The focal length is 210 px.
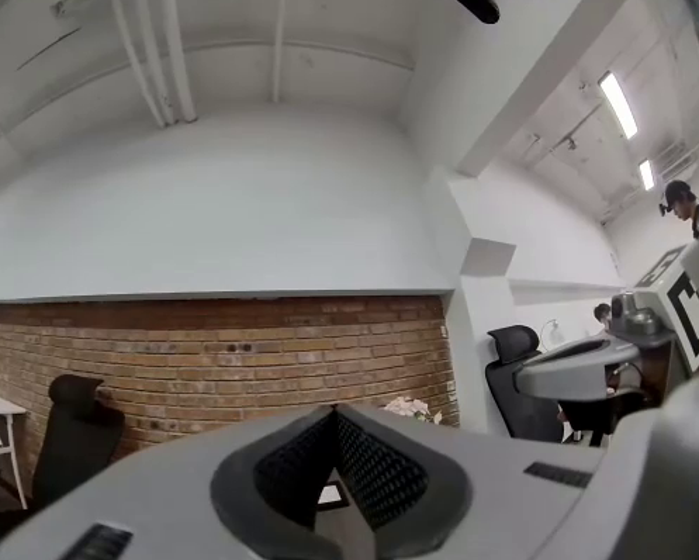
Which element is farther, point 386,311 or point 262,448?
point 386,311

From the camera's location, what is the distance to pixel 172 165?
38.54 inches

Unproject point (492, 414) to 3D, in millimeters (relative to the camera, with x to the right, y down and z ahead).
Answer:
(708, 633, 813)

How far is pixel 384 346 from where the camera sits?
1034mm

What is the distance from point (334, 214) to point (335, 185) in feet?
0.75

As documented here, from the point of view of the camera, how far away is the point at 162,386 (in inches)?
26.55

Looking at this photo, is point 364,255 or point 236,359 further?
point 364,255

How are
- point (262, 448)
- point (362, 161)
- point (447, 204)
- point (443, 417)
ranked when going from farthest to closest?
point (362, 161) > point (447, 204) > point (443, 417) > point (262, 448)

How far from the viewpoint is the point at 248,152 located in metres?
1.15

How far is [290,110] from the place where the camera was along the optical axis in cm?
144.6

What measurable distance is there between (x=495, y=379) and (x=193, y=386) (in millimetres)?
1309

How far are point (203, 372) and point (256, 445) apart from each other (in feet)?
3.27

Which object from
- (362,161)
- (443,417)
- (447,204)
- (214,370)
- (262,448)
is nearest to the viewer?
(262,448)

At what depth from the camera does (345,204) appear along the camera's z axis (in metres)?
1.15

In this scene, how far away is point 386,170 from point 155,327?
5.364 feet

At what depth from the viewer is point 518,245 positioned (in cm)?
142.4

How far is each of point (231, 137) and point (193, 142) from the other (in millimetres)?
265

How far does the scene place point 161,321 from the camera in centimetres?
78.1

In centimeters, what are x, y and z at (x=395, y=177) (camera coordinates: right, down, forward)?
(31.8, -69.2, 136.7)

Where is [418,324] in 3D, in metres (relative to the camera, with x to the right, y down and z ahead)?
(0.383, 0.242, 1.133)

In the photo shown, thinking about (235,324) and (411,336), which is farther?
(411,336)

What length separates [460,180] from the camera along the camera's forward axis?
1.19 metres

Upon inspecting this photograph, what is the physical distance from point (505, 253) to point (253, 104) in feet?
7.04
